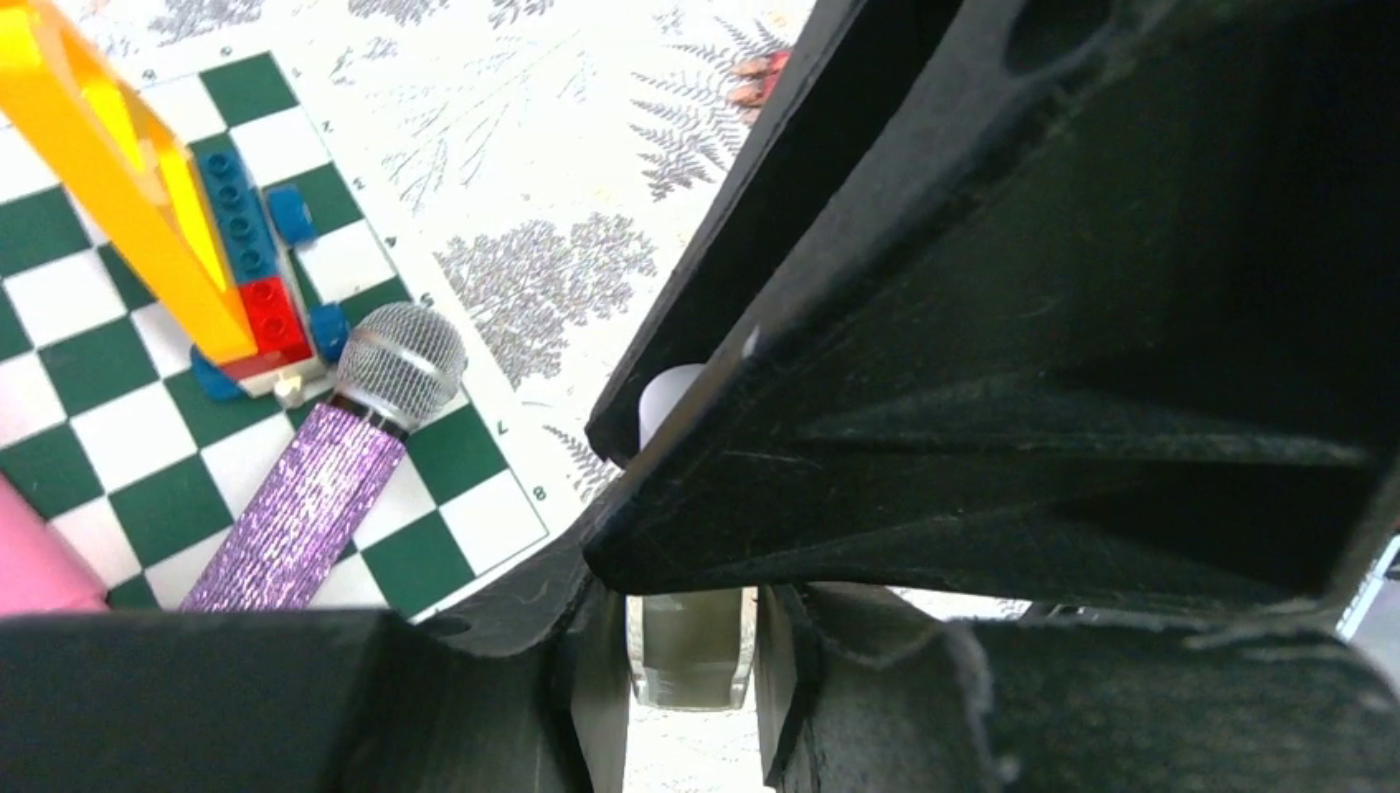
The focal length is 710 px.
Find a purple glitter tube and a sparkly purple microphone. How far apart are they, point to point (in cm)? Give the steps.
Purple glitter tube: pixel (322, 486), depth ~ 27.7 cm
Sparkly purple microphone: pixel (400, 367), depth ~ 29.0 cm
Gap across the image ~ 5.4 cm
Depth gap = 29.0 - 27.7 = 1.3 cm
Total distance = sqrt(gap across the image**2 + depth gap**2) = sqrt(5.4**2 + 1.3**2) = 5.6 cm
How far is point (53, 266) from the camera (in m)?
0.32
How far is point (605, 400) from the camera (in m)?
0.10
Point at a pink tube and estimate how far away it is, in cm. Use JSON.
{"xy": [50, 582], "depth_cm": 26.2}
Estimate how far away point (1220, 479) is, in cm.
7.5
